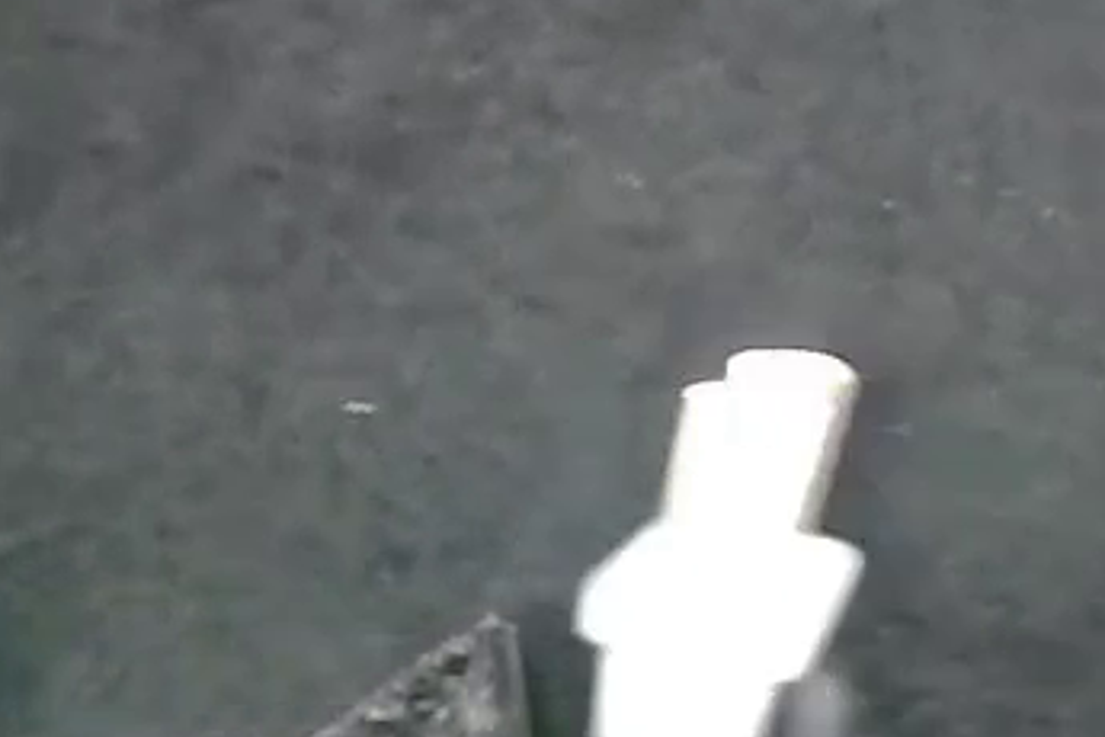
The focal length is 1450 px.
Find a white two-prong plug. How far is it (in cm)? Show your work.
Pixel: (719, 604)
Edges: (579, 616), (774, 704)
Apparent size = sqrt((774 - 579)^2 + (704 - 616)^2) = 214 px
True size ≈ 1.8 cm
Depth = focal length * true size / apparent size = 1450 * 1.8 / 214 = 12.2 cm
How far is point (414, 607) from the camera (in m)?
0.120
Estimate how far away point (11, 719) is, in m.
0.119
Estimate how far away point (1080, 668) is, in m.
0.125
